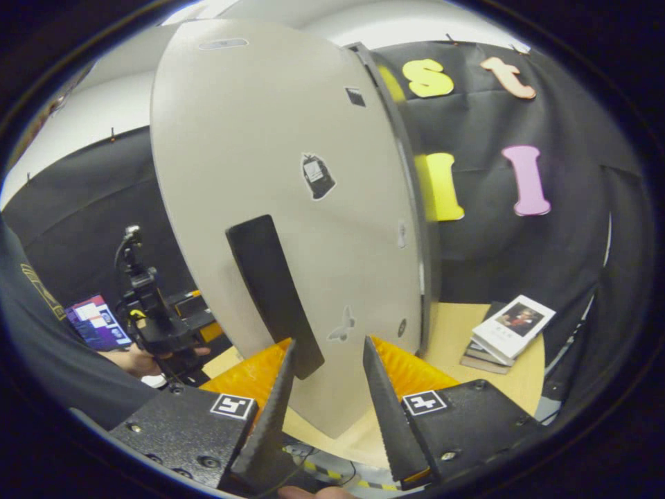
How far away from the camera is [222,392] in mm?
71

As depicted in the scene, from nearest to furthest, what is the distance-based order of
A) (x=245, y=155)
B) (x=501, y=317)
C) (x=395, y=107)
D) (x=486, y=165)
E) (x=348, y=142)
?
(x=245, y=155) < (x=348, y=142) < (x=395, y=107) < (x=501, y=317) < (x=486, y=165)

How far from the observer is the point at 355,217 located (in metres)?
0.240

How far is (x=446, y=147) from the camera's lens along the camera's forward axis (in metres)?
0.723

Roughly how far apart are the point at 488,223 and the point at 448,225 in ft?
0.575

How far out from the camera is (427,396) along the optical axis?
6.5 centimetres

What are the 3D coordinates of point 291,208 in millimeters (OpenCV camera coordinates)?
(-33, -37, 174)

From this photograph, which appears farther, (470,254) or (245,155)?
(470,254)

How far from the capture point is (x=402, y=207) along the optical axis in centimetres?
34.0

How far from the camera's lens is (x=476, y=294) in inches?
32.10

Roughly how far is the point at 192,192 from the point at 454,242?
3.036ft

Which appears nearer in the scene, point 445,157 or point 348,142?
point 348,142

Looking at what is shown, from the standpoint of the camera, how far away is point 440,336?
63.3cm

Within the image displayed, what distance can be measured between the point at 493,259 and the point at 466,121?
64.1 cm

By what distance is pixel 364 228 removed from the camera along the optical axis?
0.834 feet

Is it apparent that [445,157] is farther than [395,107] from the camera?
Yes

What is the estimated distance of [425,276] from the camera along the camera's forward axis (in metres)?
0.388

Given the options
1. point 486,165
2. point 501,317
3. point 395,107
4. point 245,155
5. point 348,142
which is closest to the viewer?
point 245,155

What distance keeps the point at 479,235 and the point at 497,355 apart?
0.544 m

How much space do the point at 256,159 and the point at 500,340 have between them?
64.9 cm

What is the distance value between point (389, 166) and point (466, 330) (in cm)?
66.0

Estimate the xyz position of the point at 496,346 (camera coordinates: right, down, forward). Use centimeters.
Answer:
(41.6, 27.0, 39.3)

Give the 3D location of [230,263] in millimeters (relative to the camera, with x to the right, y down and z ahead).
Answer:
(-67, 10, 134)
